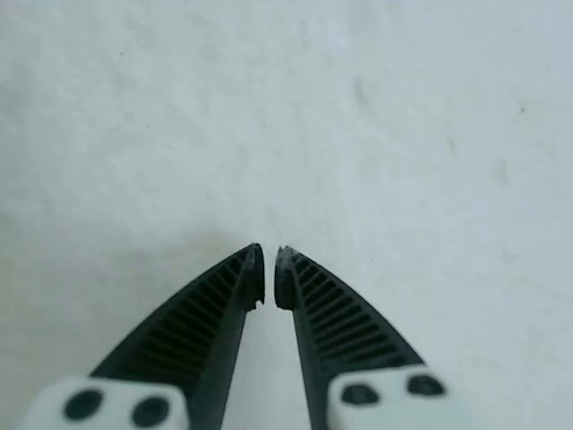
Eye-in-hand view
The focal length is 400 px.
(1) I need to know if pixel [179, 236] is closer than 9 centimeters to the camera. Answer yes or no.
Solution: no
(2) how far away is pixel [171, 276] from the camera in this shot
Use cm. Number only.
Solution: 15.9
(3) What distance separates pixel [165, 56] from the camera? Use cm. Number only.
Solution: 17.2
